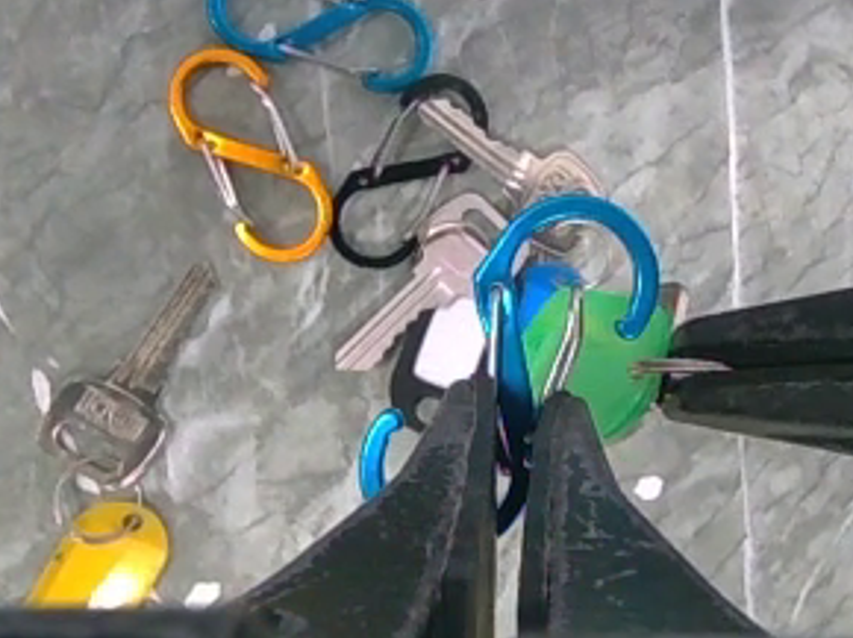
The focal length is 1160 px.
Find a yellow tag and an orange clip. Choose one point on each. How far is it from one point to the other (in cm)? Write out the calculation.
Yellow tag: at (104, 563), depth ≈ 25.3 cm
Orange clip: at (216, 148), depth ≈ 25.7 cm
Gap across the image ≈ 9.5 cm
Depth gap = 25.7 − 25.3 = 0.4 cm
Total distance = √(gap across the image² + depth gap²) = √(9.5² + 0.4²) = 9.5 cm
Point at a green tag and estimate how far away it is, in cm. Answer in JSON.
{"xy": [601, 377], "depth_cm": 15.0}
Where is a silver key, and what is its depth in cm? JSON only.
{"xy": [104, 427], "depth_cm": 25.6}
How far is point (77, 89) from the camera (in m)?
0.252
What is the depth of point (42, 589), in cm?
25.0
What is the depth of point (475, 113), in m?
0.277
